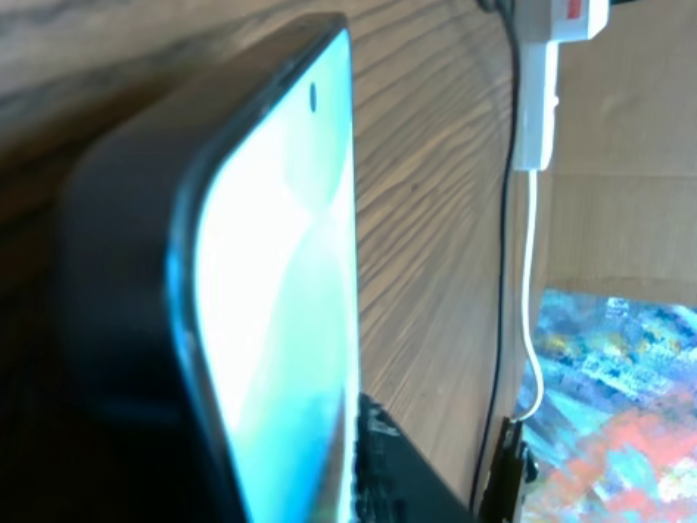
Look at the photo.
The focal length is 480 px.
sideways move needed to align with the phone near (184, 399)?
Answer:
0.012 metres to the left
